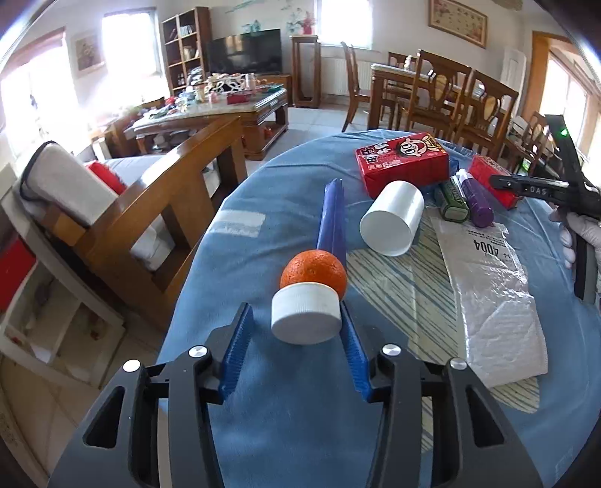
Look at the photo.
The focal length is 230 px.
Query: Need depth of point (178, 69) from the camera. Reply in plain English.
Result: Point (178, 69) has a depth from the camera of 281.9 cm.
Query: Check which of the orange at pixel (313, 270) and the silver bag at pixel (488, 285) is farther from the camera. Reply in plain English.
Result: Checking the orange at pixel (313, 270) against the silver bag at pixel (488, 285), the farther from the camera turns out to be the silver bag.
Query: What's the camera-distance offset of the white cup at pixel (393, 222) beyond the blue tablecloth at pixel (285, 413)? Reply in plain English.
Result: Along the optical axis, the white cup at pixel (393, 222) is offset behind the blue tablecloth at pixel (285, 413) by 5.2 cm.
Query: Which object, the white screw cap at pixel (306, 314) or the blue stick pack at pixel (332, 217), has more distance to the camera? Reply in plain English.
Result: Between the white screw cap at pixel (306, 314) and the blue stick pack at pixel (332, 217), the greater distance from the camera belongs to the blue stick pack.
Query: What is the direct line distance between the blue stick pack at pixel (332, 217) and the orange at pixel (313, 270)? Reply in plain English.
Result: Straight-line distance, the blue stick pack at pixel (332, 217) to the orange at pixel (313, 270): 7.5 cm.
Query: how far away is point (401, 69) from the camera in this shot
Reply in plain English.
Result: The range from the camera to point (401, 69) is 142.7 cm.
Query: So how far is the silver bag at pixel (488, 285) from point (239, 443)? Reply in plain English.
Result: distance from the silver bag at pixel (488, 285) to point (239, 443) is roughly 21.8 cm
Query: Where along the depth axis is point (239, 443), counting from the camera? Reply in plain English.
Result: The camera is separated from point (239, 443) by 8.7 cm.
